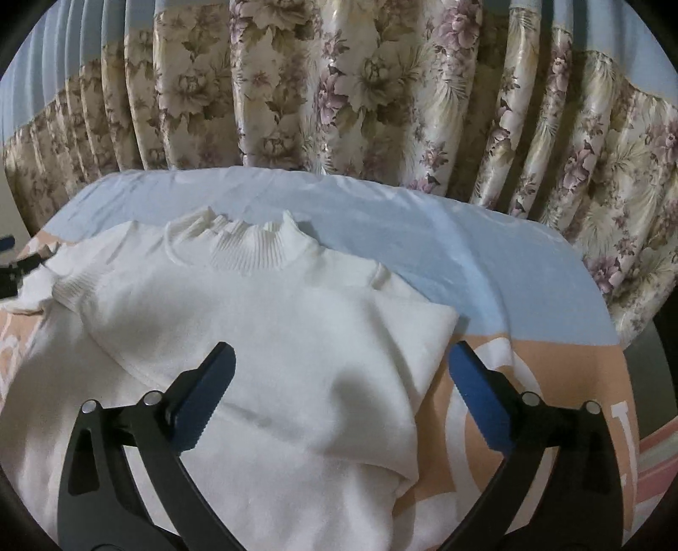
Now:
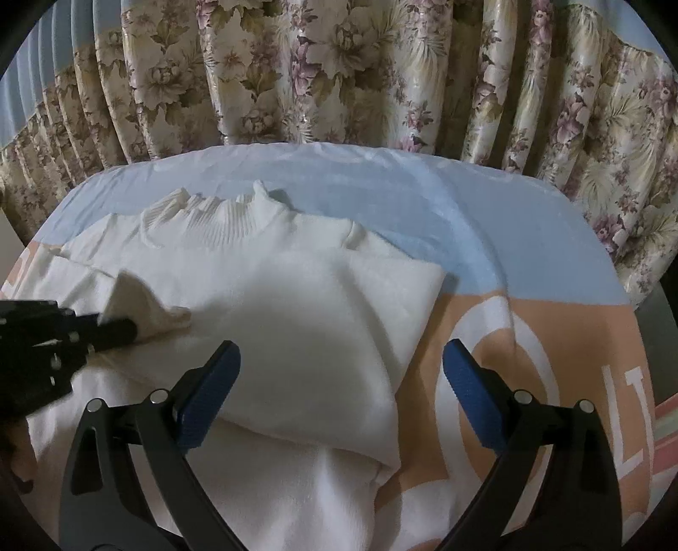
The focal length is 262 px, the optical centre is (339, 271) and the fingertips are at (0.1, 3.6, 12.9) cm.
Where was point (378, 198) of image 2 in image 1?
[397, 238]
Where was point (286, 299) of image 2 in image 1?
[316, 330]
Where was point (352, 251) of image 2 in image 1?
[378, 291]
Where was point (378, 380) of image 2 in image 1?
[401, 406]
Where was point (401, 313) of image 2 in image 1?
[420, 349]
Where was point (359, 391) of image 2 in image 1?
[385, 414]
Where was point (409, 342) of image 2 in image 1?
[427, 375]
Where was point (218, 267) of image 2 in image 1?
[247, 292]
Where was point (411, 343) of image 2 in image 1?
[428, 376]
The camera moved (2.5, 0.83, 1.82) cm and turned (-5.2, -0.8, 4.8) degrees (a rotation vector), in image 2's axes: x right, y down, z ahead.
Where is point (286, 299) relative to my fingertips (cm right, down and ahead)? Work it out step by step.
Same point in image 1: (316, 330)
Lens distortion: small
With the camera's turn undone = (316, 330) rotated by (5.2, 0.8, -4.8) degrees = (324, 307)
Shift in x = 324 - 286 = 38 px
Pixels from centre = 324 - 339 = -15 px
Depth = (focal length * move right - pixels from centre * move ahead) / shift = (262 * 2.5 - (-15) * 1.82) / 38 = (655 - (-27.3)) / 38 = 682.3 / 38 = 18.0 cm
Right of the camera = (x - centre x) * depth / focal length = (286 - 339) * 18.0 / 262 = -3.6 cm
Down from the camera = (y - centre y) * depth / focal length = (299 - 271) * 18.0 / 262 = 1.9 cm
Offset = (right, down, depth) - fingertips = (-3.6, 1.9, 18.0) - (0.1, 3.6, 12.9) = (-3.7, -1.7, 5.1) cm
Would closing now pinch that exact spot? no
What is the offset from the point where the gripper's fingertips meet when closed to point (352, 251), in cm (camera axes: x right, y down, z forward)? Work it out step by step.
Same point in image 1: (378, 291)
Lens distortion: small
With the camera's turn undone = (378, 291) rotated by (5.2, 0.8, -4.8) degrees = (382, 264)
Shift in x = 382 - 352 = 30 px
Pixels from centre = 382 - 339 = 43 px
Depth = (focal length * move right - pixels from centre * move ahead) / shift = (262 * 2.5 - 43 * 1.82) / 30 = (655 - 78.26) / 30 = 576.74 / 30 = 19.2 cm
Right of the camera = (x - centre x) * depth / focal length = (352 - 339) * 19.2 / 262 = 1.0 cm
Down from the camera = (y - centre y) * depth / focal length = (251 - 271) * 19.2 / 262 = -1.5 cm
Offset = (right, down, depth) - fingertips = (1.0, -1.5, 19.2) - (0.1, 3.6, 12.9) = (0.9, -5.1, 6.3) cm
Would closing now pinch that exact spot? no
